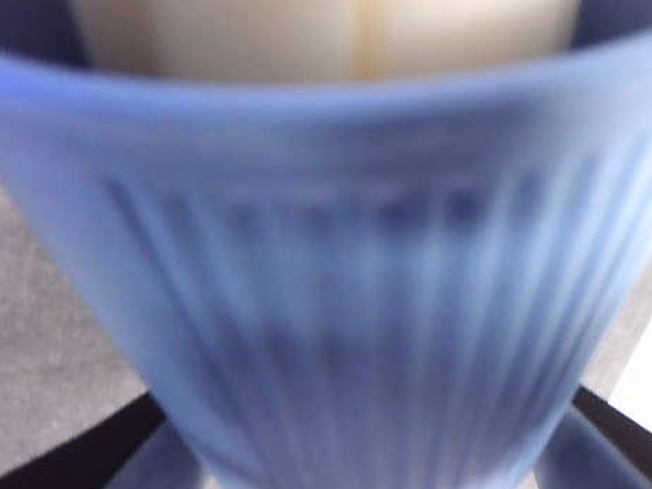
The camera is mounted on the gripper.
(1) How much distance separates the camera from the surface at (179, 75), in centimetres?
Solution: ~11.1 centimetres.
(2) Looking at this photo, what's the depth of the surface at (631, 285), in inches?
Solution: ~3.0 inches.
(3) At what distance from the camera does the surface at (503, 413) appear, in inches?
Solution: ~3.1 inches.
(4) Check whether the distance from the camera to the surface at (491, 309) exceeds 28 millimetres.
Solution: Yes.
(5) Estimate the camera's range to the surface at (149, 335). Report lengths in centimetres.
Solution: ~7.4 centimetres.
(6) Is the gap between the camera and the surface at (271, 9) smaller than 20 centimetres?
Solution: Yes.
